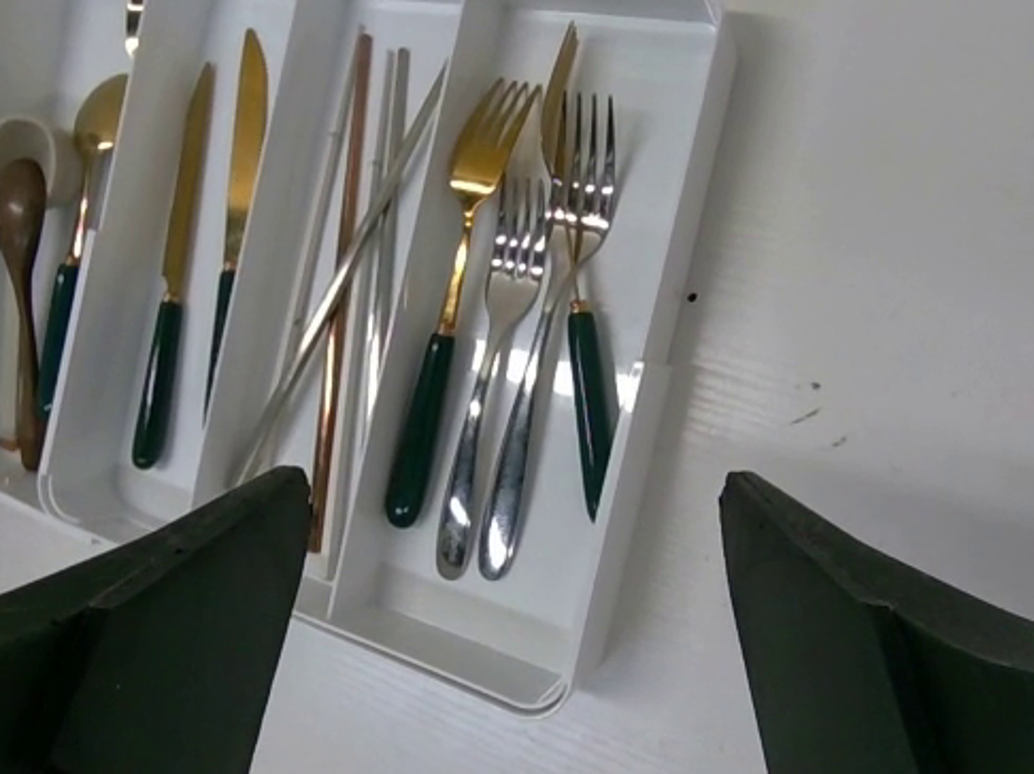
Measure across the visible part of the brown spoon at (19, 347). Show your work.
Physical size ≈ 15.4 cm
Edge pixels: (19, 160), (19, 453)
Apparent size = 453 - 160 = 293 px
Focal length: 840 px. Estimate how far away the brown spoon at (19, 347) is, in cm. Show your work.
Depth = focal length * physical size / apparent size = 840 * 15.4 / 293 = 44.2 cm
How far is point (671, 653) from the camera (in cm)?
31.8
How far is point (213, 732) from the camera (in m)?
0.11
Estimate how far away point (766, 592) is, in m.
0.12
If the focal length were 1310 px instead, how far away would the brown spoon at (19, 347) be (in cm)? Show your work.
Depth = focal length * physical size / apparent size = 1310 * 15.4 / 293 = 68.9 cm
